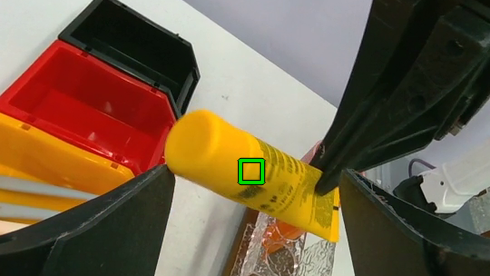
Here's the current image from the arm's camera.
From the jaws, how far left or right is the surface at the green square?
0.1 cm to the left
